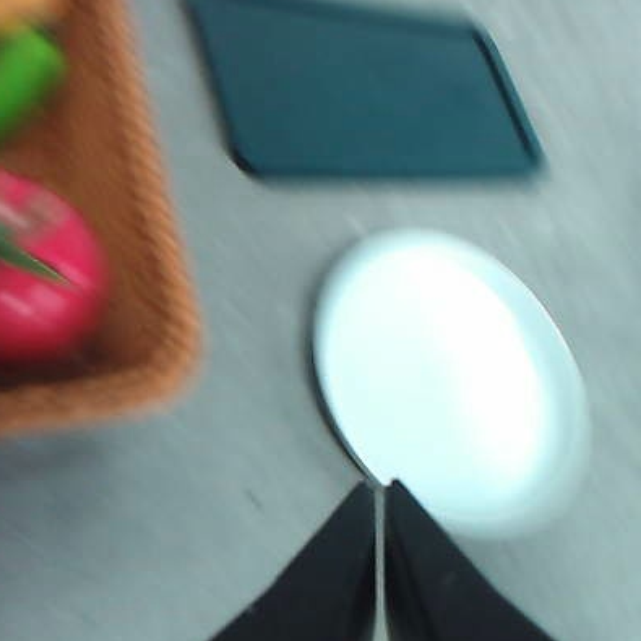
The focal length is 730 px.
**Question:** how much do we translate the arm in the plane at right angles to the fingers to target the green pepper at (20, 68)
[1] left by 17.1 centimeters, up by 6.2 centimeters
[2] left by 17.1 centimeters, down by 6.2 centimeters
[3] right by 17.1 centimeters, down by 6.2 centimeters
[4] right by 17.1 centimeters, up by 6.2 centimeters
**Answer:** [1]

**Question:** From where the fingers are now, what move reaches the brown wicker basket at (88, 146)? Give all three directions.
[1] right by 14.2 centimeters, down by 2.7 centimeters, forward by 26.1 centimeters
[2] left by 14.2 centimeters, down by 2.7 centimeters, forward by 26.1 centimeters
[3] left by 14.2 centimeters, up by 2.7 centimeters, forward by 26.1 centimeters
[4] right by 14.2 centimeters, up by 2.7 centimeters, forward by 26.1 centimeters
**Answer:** [3]

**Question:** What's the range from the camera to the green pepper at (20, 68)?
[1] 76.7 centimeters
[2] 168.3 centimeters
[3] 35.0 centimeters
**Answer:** [3]

